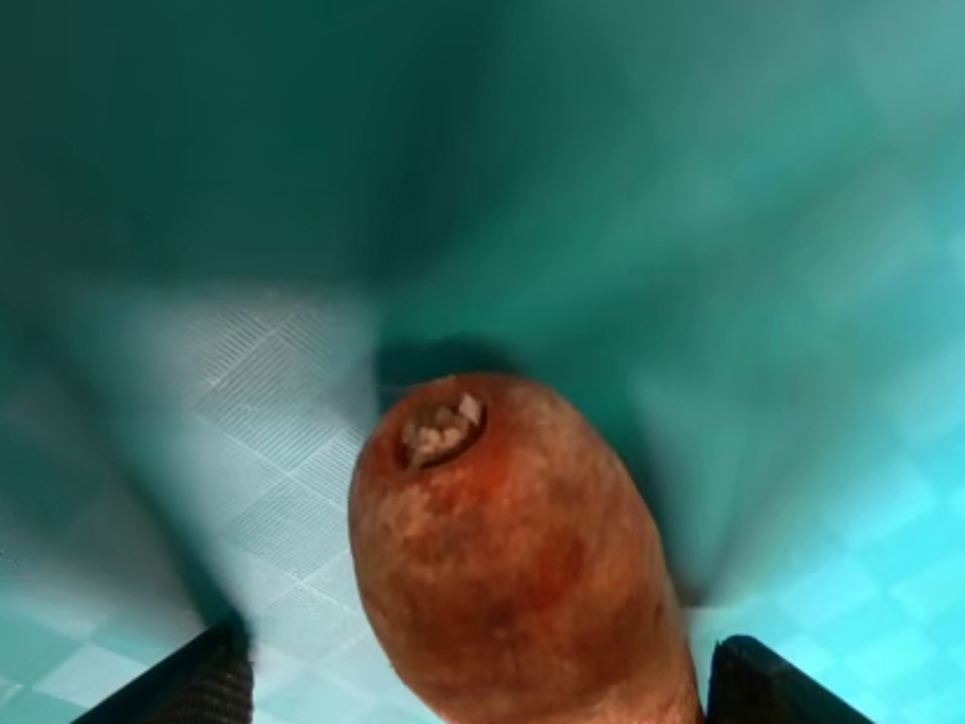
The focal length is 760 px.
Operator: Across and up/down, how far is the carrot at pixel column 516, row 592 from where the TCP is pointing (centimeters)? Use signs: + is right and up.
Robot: [0.4, 2.8]
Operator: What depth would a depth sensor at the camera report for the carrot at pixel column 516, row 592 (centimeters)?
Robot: 6.6
